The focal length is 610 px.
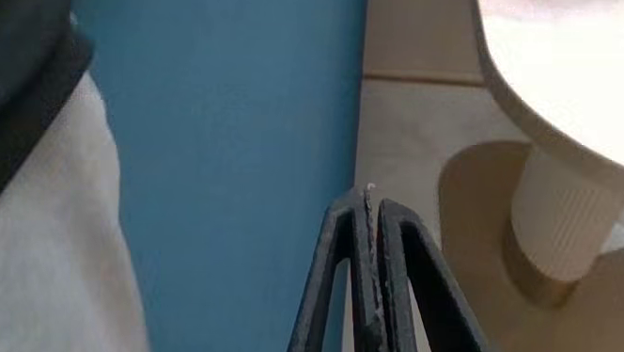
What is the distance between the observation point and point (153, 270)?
61.4cm

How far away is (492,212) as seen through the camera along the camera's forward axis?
1.26 meters

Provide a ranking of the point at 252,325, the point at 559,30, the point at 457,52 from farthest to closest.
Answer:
the point at 457,52, the point at 252,325, the point at 559,30

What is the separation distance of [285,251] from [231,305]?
0.09 meters

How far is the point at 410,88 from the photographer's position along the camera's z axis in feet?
5.17

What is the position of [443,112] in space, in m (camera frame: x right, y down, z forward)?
(0.318, -0.152, 1.505)

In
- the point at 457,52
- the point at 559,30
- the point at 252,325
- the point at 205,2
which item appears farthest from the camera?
the point at 457,52

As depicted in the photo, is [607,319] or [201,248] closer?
[201,248]

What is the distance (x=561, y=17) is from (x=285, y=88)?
454mm

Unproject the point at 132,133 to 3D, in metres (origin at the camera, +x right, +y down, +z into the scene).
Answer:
(-0.230, -0.053, 0.782)

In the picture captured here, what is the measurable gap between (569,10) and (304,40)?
0.53 m

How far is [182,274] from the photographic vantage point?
0.61 m

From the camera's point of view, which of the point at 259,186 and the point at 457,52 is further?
the point at 457,52

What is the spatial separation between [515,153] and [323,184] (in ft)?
2.64

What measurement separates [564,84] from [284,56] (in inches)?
22.40

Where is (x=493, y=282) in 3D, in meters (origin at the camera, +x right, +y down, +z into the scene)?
(0.342, 0.202, 1.134)

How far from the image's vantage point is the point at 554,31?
17.55 inches

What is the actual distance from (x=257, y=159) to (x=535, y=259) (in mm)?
580

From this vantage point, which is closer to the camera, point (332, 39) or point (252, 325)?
point (252, 325)

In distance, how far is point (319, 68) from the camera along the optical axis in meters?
0.90

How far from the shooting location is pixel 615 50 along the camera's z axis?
43.3 centimetres

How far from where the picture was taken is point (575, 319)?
3.538 feet

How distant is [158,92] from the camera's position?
85.0 cm
